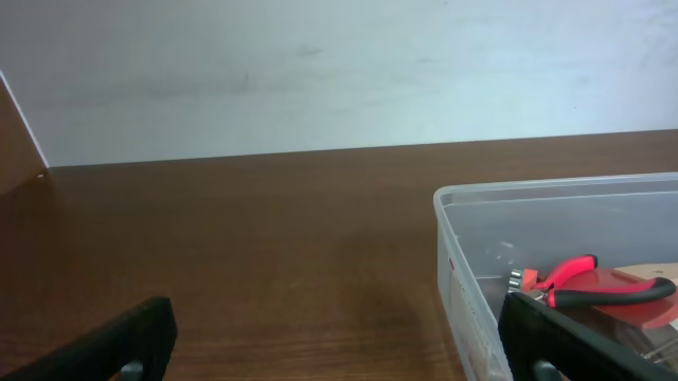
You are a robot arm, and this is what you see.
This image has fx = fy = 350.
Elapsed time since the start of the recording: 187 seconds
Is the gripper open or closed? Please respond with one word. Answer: Open
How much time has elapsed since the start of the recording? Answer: The elapsed time since the start of the recording is 187 seconds.
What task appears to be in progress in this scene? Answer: The gripper appears to be positioned to pick an item from, or place one into, the bin on the right.
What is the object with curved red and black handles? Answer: A pair of pliers
Which is further off, the spot at pixel [52, 53] or the spot at pixel [412, 236]? Answer: the spot at pixel [52, 53]
Distance of the pliers located at [609, 297] from the lens? Answer: 9.8 inches
distance camera the spot at pixel [50, 296] Answer: 13.7 inches
